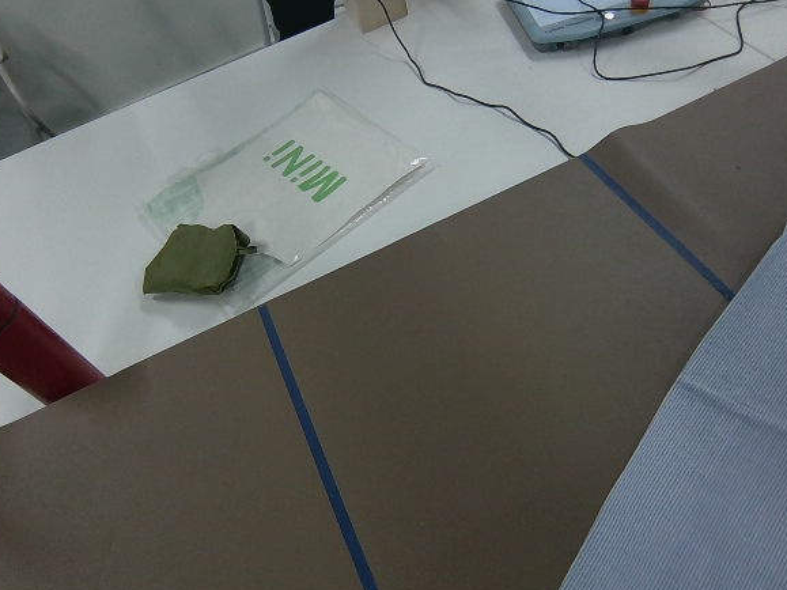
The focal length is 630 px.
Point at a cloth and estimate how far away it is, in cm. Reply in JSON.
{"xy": [199, 261], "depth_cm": 82.7}
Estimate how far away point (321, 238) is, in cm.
86.3
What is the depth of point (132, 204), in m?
0.980
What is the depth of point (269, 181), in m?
0.954
